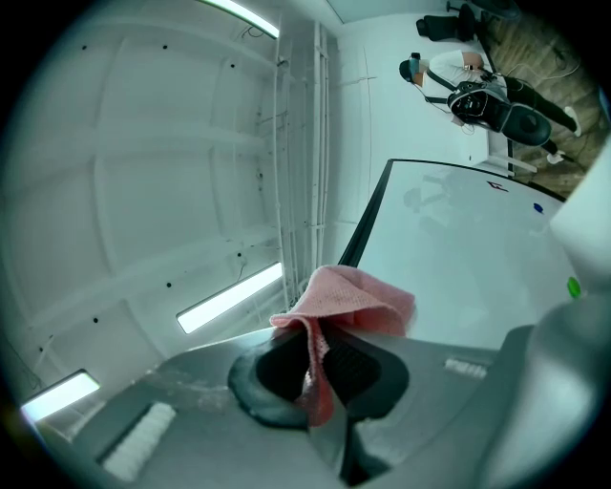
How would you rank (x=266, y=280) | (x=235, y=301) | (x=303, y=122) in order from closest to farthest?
(x=235, y=301), (x=266, y=280), (x=303, y=122)

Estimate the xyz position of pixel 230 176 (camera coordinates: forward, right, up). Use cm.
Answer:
(178.4, -114.2, 104.4)

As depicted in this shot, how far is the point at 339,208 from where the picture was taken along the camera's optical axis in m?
2.369

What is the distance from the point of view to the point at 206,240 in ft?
5.526

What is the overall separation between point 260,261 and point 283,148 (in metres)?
1.882

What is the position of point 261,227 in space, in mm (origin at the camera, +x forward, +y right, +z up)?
(2376, -841, 361)

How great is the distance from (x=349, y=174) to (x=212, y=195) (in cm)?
202.1

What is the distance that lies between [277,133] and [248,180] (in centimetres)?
88.1

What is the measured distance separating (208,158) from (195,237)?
41.50 inches

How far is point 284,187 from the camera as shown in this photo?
2.059m

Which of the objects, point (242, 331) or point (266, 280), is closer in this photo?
point (266, 280)

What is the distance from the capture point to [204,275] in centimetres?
169.4

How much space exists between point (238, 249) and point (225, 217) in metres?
0.524

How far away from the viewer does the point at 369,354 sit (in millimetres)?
67

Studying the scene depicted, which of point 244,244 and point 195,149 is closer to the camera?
point 195,149

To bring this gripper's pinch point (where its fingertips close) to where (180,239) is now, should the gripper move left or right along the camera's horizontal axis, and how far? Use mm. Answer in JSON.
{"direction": "left", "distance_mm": 1577}

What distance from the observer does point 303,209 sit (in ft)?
7.859

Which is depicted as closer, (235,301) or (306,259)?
(235,301)

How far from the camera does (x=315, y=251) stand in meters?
2.232

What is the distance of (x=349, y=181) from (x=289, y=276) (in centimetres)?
194.4

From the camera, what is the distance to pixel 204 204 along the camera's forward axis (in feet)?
5.199

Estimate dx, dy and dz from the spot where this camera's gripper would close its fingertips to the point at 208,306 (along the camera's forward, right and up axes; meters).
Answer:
(0.886, -0.844, -0.418)

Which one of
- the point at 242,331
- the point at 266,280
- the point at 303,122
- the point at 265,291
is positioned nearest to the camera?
the point at 266,280

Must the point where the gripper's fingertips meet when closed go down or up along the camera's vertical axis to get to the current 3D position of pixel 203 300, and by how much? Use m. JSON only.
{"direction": "down", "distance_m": 0.375}

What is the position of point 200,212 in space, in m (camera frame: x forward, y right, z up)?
(1.553, -1.411, 0.467)

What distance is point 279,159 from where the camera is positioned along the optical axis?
7.150ft

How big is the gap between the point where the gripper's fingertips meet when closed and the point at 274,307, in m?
2.879
